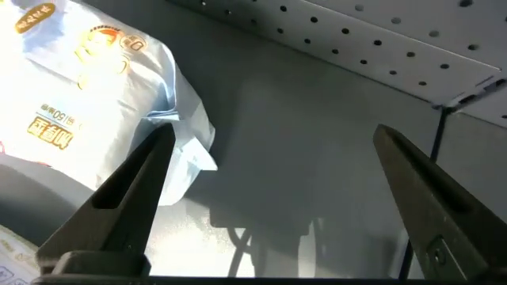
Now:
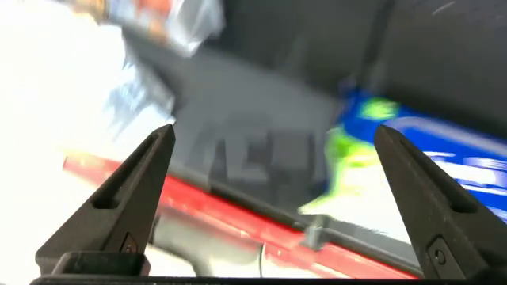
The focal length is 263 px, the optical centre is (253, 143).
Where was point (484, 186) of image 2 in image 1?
out of view
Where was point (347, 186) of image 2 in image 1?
out of view
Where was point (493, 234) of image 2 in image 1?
on the gripper
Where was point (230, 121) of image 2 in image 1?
out of view
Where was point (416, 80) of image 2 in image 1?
hidden
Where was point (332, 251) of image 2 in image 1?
out of view
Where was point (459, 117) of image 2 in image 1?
out of view
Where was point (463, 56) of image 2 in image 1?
out of view
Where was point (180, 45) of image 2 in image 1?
hidden
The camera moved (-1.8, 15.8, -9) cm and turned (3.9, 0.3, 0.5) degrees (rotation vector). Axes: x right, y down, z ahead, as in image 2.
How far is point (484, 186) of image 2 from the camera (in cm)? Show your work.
In image 1: out of view, so can't triangulate
Estimated depth ≈ 19.4 cm
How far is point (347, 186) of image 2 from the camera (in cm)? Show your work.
In image 1: out of view, so can't triangulate
Estimated depth ≈ 20.4 cm
